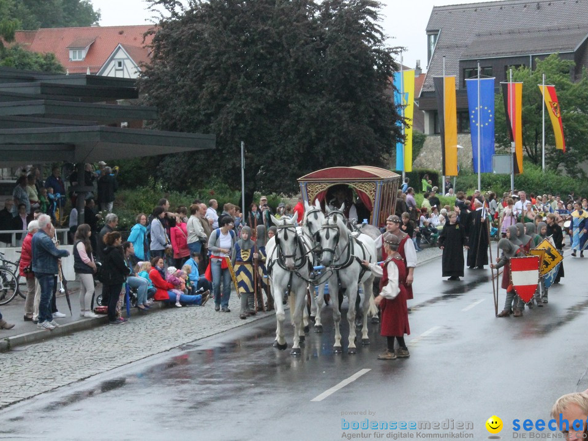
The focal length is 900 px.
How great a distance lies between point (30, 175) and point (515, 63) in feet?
157

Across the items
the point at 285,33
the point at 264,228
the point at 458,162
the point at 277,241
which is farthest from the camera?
the point at 458,162

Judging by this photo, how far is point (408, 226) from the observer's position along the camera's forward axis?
22.8 m

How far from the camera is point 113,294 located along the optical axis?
16277mm

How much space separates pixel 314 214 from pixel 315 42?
845 inches

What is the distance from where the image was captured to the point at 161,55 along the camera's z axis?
1481 inches

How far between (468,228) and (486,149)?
776 inches

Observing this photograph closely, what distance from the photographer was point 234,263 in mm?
17129

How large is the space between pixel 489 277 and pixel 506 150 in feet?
131

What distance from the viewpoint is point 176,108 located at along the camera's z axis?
35735mm

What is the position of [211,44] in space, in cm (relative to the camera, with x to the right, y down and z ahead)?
(-312, -667, 3420)

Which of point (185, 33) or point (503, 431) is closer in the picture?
point (503, 431)

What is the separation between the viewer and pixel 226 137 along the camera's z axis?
3442 centimetres

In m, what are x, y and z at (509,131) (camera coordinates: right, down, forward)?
(10.52, -4.31, 43.93)

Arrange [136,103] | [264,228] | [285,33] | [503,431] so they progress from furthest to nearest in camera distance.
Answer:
[136,103] > [285,33] > [264,228] > [503,431]

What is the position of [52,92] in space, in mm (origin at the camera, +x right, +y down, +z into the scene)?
(-7653, -4075, 28682)

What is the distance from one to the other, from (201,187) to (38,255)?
22213 millimetres

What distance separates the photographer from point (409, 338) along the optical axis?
14.0 metres

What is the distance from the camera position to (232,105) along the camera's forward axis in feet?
112

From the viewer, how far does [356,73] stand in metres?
34.5

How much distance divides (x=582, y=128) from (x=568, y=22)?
12.0 metres

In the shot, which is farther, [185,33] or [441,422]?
[185,33]

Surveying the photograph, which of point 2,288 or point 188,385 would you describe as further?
point 2,288
